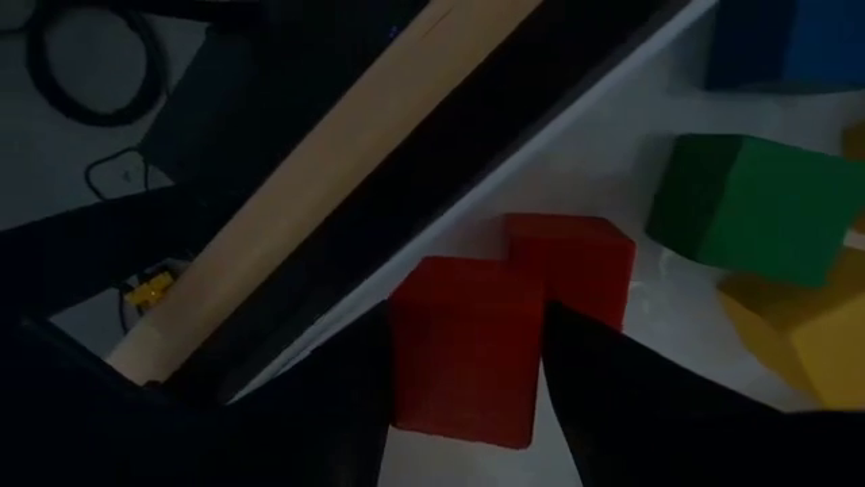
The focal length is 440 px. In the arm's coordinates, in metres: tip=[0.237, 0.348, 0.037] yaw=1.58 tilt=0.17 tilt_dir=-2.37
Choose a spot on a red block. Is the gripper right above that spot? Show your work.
Red block: pixel (465, 344)
Spot straight below the gripper: (476, 324)
Gap right in the image ~ -0.001 m
Gap up in the image ~ 0.004 m
Image right, in the arm's axes = (cos(yaw), sin(yaw)) = (cos(1.58), sin(1.58)) = (-0.009, 1.000)
Image up, in the arm's axes = (-sin(yaw), cos(yaw)) = (-1.000, -0.009)
Move = gap right * image right + gap up * image up = -0.001 * (-0.009, 1.000) + 0.004 * (-1.000, -0.009) = (-0.004, -0.001) m
Goal = tip + move = (0.237, 0.348) + (-0.004, -0.001) = (0.233, 0.347) m
Distance to move = sqrt((-0.004)**2 + (-0.001)**2) = 0.004 m
Lined up (within 0.02 m)? 0.004 < 0.02, so yes
